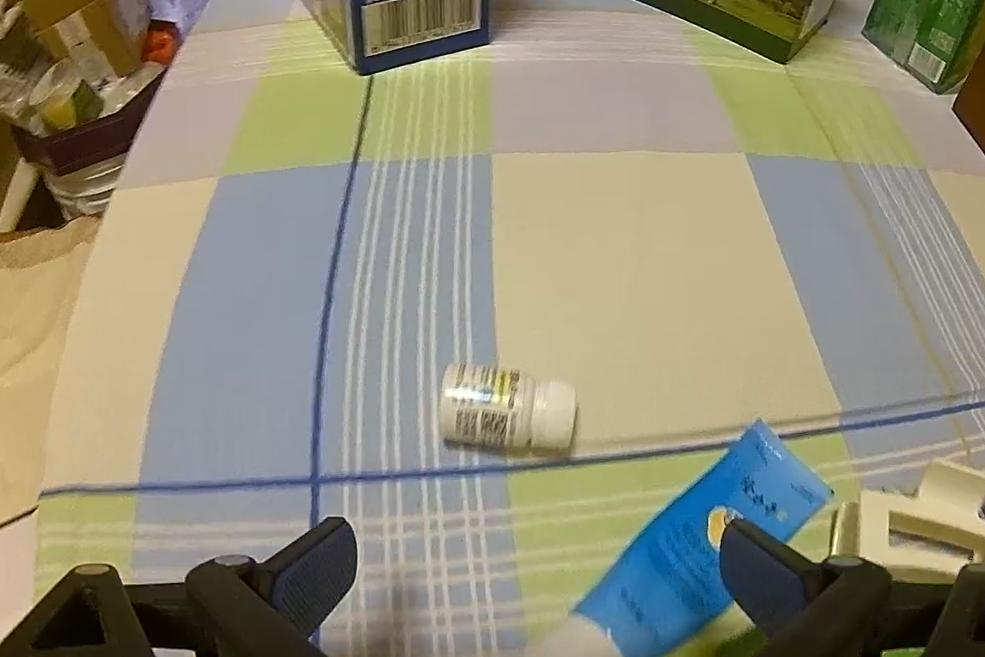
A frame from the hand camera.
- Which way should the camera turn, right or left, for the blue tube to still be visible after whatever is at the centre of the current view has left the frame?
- Right.
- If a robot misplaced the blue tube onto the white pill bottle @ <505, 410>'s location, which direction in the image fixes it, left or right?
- Right.
